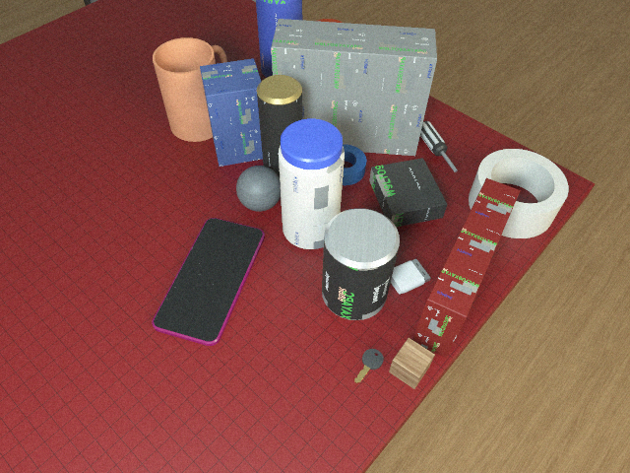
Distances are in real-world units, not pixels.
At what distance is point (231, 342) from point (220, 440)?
10.2 centimetres

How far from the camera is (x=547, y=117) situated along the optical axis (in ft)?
7.27

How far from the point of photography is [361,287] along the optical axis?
528 millimetres

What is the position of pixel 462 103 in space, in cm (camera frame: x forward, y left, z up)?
(226.2, -62.3, 56.0)

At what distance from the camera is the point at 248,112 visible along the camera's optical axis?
666 millimetres

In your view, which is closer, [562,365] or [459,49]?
[562,365]

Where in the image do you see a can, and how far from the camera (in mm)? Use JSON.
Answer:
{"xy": [277, 113], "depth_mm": 617}

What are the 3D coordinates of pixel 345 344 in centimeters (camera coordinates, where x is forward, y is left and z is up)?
(57.1, -3.2, -11.5)

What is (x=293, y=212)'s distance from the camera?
59.1 centimetres

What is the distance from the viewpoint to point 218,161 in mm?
721

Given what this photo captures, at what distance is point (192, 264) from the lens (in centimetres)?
62.0

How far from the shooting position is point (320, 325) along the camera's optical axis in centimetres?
58.4

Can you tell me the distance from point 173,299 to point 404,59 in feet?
1.25

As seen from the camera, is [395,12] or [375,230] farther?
[395,12]

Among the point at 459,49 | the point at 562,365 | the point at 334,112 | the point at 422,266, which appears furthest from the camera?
the point at 459,49

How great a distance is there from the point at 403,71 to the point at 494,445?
45.27 inches

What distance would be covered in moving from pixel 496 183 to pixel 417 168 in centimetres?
12.4

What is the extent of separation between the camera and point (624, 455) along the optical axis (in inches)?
55.53
